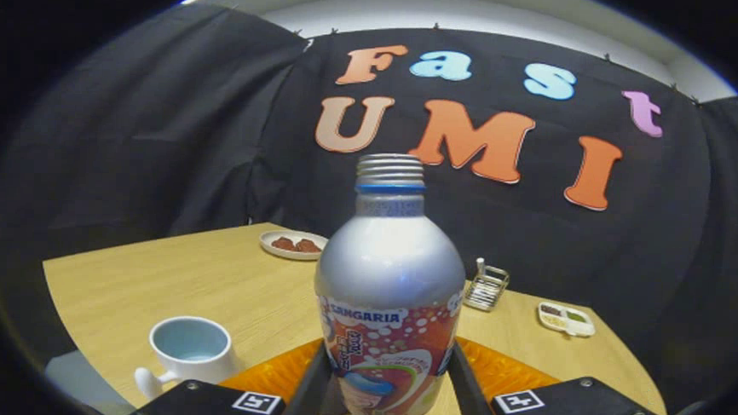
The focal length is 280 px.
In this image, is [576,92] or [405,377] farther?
[576,92]

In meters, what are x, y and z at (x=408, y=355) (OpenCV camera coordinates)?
(0.016, 0.072, 0.100)

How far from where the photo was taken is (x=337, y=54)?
99.2cm

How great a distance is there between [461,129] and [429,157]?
0.492 feet

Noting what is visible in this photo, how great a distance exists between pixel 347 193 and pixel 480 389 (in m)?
0.918

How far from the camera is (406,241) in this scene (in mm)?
105

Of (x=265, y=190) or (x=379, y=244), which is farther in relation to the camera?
(x=265, y=190)

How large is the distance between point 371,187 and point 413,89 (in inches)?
35.30

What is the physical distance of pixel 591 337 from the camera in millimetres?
411

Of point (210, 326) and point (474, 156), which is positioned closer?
point (210, 326)

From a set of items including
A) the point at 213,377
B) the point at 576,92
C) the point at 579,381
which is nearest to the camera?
the point at 579,381

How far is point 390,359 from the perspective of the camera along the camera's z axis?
10.0cm

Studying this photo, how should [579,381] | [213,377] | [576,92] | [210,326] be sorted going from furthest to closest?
[576,92] → [210,326] → [213,377] → [579,381]

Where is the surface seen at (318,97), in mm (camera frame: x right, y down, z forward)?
(-210, -523, 1031)

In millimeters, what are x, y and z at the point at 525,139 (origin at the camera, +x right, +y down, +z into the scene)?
(468, -254, 716)

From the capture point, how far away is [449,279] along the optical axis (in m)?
0.102

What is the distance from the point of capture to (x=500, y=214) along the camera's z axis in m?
0.757

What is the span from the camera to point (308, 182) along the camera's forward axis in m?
1.053

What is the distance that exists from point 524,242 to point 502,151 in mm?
324

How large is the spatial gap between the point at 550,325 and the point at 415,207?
23.68 inches

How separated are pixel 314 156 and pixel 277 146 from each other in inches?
7.38

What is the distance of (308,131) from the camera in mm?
1051

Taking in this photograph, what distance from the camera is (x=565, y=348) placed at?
36.8 centimetres
